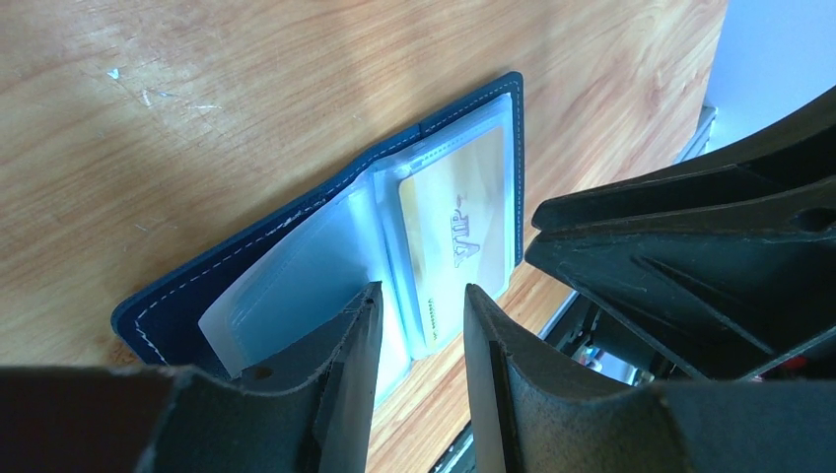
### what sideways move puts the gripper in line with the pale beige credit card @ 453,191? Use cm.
Right 1.1 cm.

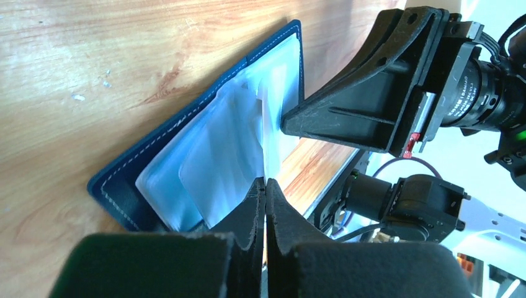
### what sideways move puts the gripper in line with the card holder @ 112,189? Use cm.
Left 6.3 cm.

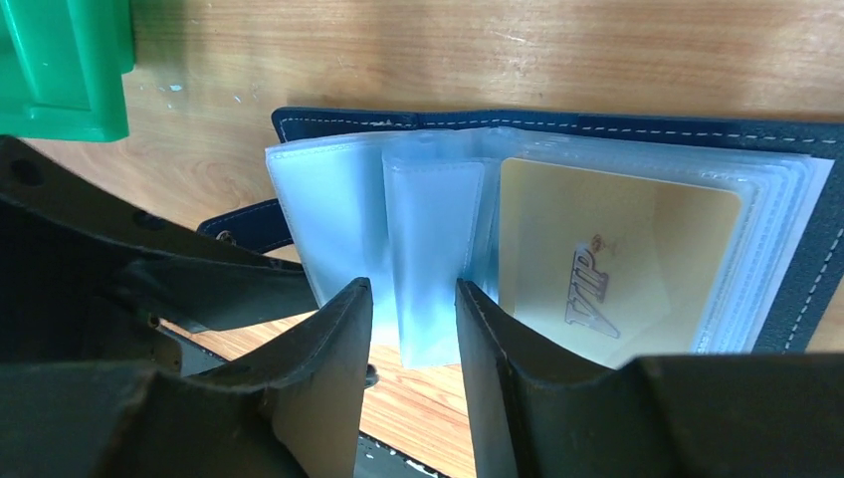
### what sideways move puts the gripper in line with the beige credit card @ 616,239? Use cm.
Right 5.5 cm.

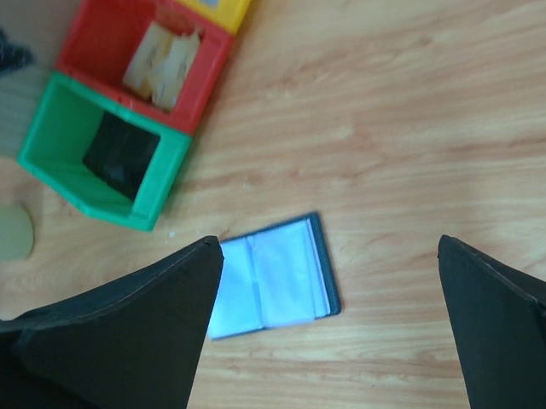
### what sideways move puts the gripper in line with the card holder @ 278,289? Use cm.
Left 4.5 cm.

